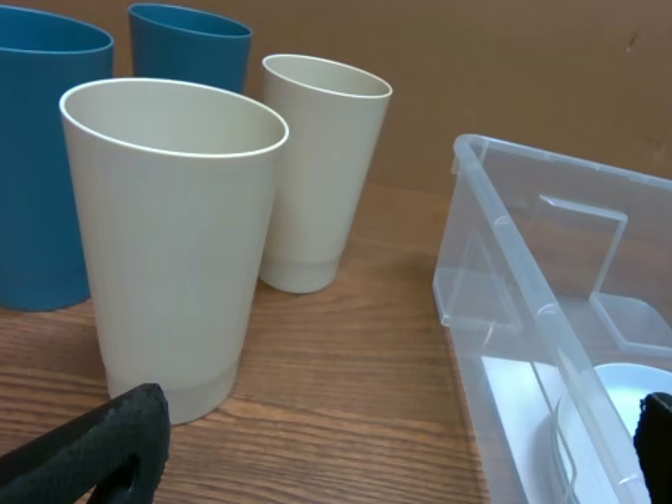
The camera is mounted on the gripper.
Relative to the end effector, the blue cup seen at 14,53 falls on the left.
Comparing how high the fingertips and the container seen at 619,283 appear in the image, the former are lower.
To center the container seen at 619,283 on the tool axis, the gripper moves 216 millimeters to the right and 182 millimeters down.
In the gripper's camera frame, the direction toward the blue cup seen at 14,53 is up.
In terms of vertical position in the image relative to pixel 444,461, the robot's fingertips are further up.
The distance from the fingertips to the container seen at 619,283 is 448 millimeters.
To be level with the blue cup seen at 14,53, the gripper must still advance 165 millimeters.
